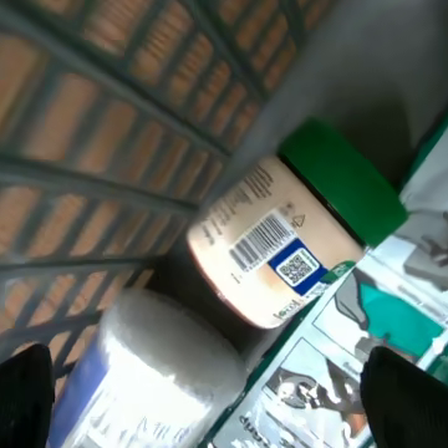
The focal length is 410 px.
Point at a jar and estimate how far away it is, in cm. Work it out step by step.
Pixel: (283, 235)
Endpoints: (216, 292), (367, 161)
Size in the image = sqrt((367 - 216)**2 + (292 - 161)**2) = 200 px
Real size ~ 8.4 cm
Distance = focal length * real size / size in the image = 410 * 8.4 / 200 = 17.2 cm
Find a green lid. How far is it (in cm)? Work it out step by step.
Pixel: (337, 172)
Endpoints: (297, 130), (393, 230)
Size in the image = sqrt((393 - 297)**2 + (230 - 130)**2) = 139 px
Real size ~ 6.0 cm
Distance = focal length * real size / size in the image = 410 * 6.0 / 139 = 17.7 cm
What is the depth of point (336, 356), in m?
0.210
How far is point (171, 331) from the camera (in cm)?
20.4
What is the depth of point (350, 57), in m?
0.215
